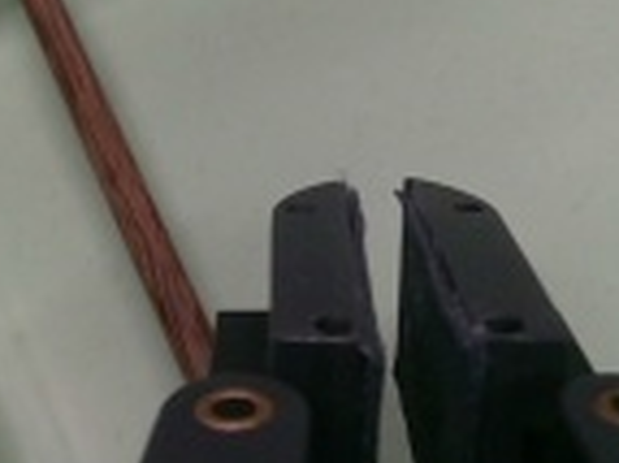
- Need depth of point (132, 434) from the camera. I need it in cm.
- 12.5 centimetres or so.
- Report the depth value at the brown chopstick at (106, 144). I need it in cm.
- Roughly 14.2 centimetres.
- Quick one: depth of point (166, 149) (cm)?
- 14.5 centimetres from the camera.
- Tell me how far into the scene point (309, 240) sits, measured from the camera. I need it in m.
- Maybe 0.091 metres.
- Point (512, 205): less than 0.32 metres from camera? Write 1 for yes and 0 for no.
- 1
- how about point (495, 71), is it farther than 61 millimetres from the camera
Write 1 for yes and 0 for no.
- 1
